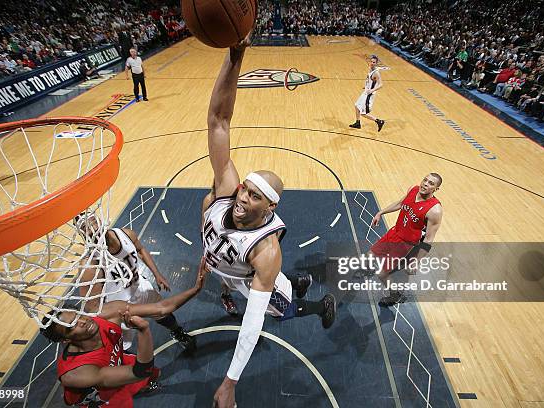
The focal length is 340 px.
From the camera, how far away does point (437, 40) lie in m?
17.5

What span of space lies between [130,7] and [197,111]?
80.7ft

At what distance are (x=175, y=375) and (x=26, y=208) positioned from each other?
229 centimetres

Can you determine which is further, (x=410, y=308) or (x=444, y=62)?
(x=444, y=62)

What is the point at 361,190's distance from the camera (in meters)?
6.18

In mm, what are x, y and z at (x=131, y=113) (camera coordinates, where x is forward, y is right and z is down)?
(9800, -4091, -2633)

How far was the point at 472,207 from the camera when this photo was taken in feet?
19.2

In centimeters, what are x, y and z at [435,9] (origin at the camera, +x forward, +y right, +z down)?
(2770, 1341, -1595)

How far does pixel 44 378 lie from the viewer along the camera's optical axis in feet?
10.5

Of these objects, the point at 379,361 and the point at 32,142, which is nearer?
the point at 379,361

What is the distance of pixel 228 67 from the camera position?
94.8 inches

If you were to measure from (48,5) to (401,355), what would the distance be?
27395mm

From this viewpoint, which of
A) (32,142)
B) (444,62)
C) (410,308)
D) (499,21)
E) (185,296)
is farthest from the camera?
(499,21)

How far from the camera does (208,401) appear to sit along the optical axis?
3053 millimetres

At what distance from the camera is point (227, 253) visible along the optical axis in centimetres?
262

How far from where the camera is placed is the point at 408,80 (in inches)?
547

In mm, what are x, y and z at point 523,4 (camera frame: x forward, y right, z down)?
(22600, 16819, -13340)

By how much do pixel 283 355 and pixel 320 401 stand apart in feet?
1.80

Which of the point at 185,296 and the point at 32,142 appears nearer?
the point at 185,296

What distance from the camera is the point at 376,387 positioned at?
3.18 metres

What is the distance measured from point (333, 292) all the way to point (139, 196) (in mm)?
3755

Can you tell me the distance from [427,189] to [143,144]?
6553 mm

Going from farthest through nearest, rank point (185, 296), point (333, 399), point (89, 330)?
point (333, 399) → point (185, 296) → point (89, 330)
